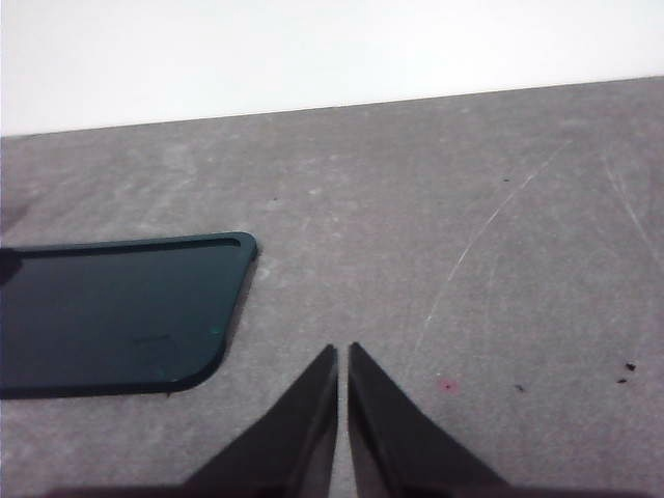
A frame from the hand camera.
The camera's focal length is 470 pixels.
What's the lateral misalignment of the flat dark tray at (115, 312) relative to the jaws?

0.160 metres to the left

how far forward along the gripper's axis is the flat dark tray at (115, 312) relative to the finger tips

0.190 metres

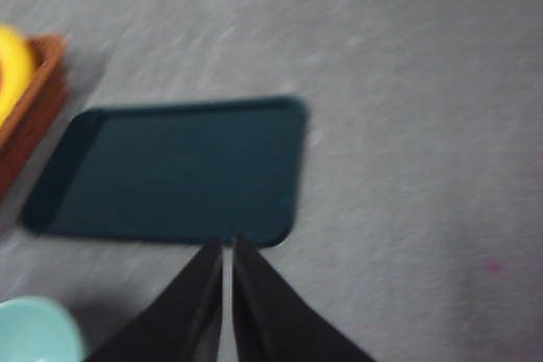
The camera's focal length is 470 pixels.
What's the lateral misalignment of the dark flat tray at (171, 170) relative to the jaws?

0.050 metres to the left

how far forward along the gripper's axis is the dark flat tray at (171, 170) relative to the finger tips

0.294 metres

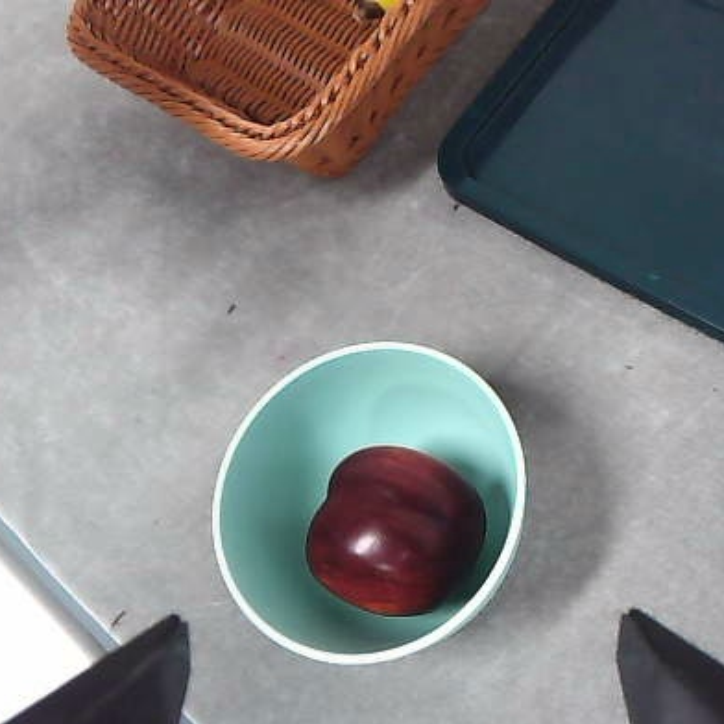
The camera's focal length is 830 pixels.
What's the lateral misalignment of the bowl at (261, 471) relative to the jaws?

0.056 metres to the left

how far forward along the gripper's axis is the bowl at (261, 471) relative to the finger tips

0.198 metres

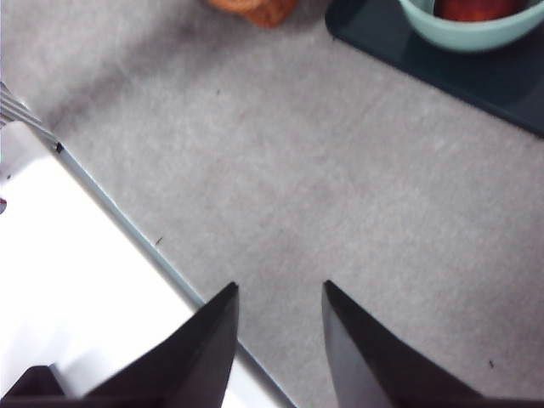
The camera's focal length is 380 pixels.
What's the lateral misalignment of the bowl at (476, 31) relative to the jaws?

0.127 metres to the right

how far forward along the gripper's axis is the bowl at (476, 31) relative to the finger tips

0.167 metres

